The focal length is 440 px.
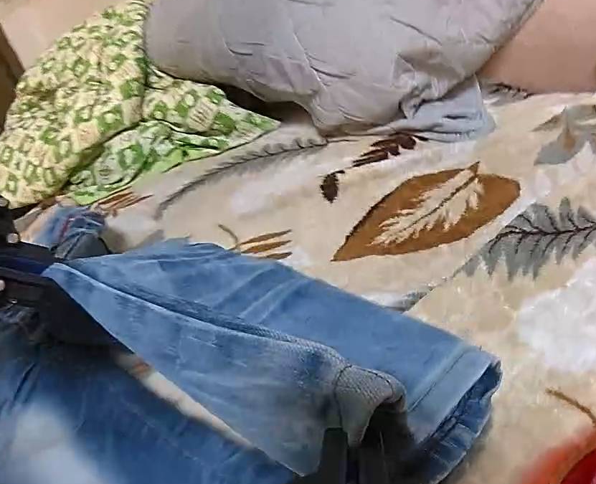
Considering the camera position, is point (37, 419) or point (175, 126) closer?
point (37, 419)

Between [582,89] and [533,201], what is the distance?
0.876 feet

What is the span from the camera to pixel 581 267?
26.8cm

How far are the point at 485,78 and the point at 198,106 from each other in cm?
38.7

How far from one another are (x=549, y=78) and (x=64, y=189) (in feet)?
2.430

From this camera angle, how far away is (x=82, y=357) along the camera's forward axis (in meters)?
0.351

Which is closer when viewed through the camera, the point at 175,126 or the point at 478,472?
the point at 478,472

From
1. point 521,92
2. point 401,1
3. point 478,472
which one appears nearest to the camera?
point 478,472

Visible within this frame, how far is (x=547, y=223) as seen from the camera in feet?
0.998

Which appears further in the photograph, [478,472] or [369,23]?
[369,23]

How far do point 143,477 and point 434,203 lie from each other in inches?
12.34

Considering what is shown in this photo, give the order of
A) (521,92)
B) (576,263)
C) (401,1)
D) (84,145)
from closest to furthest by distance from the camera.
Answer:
(576,263)
(401,1)
(521,92)
(84,145)

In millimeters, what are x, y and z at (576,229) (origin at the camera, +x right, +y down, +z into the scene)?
(212, -18, 293)

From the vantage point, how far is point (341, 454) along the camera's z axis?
0.328 ft

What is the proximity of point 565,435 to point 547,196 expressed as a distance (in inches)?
8.33

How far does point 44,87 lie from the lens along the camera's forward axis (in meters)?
0.753

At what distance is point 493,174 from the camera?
0.373 m

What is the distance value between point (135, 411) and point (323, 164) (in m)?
0.311

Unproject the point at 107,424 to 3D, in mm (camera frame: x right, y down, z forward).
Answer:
(-146, 128, 286)

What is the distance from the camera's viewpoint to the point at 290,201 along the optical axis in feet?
1.436

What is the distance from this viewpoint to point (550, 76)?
47.3 cm

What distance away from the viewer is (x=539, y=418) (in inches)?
8.01

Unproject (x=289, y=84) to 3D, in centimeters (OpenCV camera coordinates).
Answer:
(-1.3, -18.9, 50.6)
